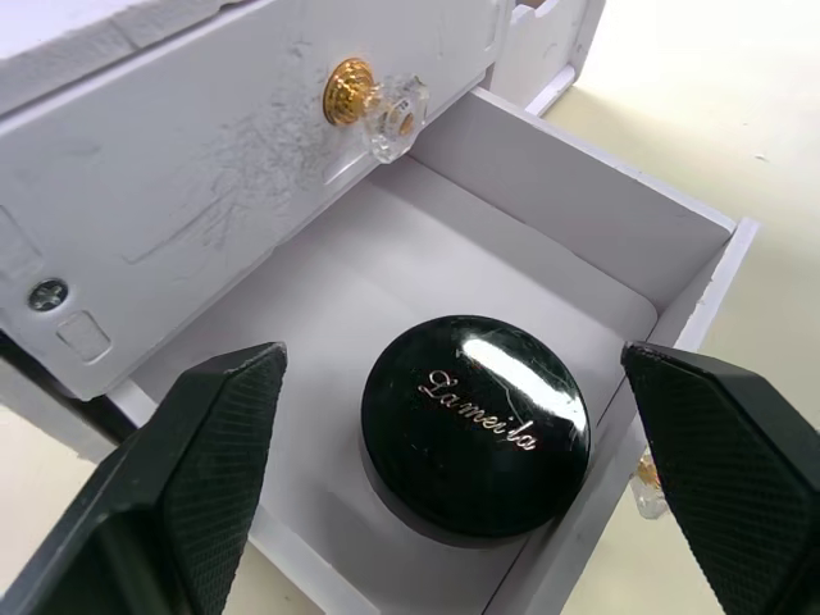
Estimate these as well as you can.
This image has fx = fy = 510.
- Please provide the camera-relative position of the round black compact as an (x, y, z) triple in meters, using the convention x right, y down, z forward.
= (0.012, 0.020, 0.088)
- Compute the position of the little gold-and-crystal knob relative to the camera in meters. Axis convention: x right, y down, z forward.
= (-0.004, -0.039, 0.101)
